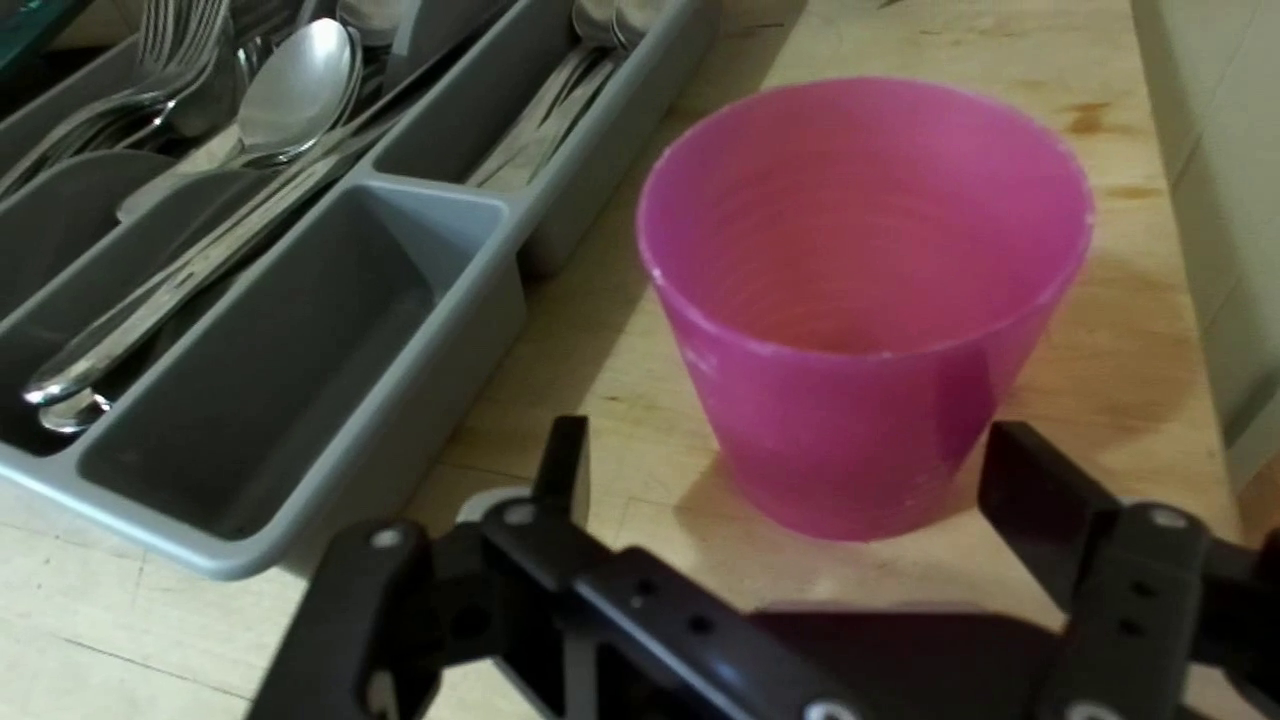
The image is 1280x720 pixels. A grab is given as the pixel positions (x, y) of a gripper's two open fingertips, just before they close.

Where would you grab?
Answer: [[629, 297], [1088, 322]]

